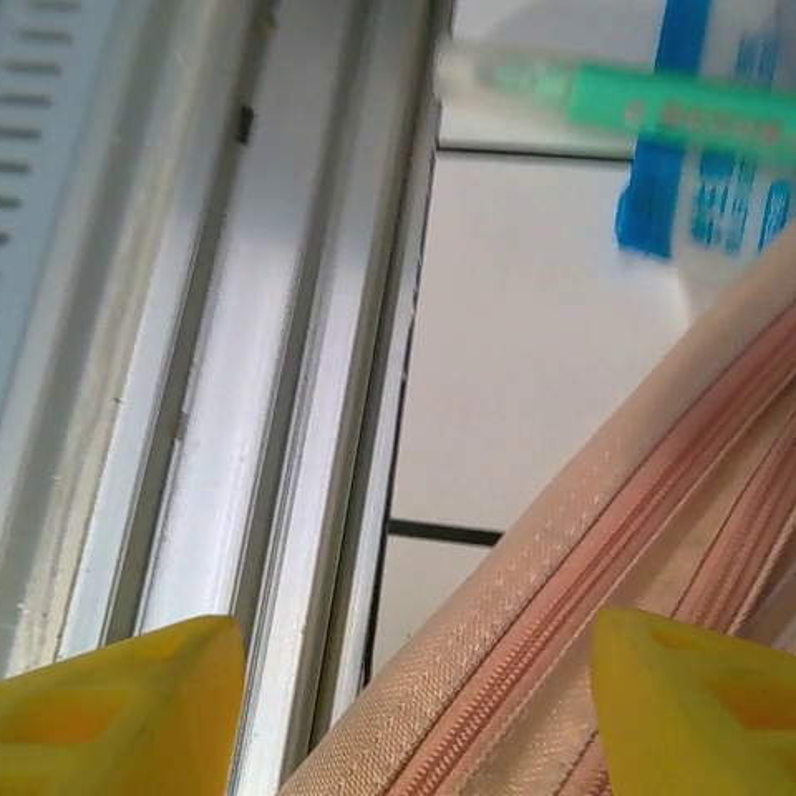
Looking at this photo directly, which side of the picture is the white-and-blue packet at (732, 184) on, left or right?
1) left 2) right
2) right
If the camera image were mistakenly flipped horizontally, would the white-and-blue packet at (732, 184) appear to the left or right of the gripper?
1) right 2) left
2) left
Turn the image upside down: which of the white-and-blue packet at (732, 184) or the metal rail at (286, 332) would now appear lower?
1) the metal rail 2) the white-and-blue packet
2) the white-and-blue packet
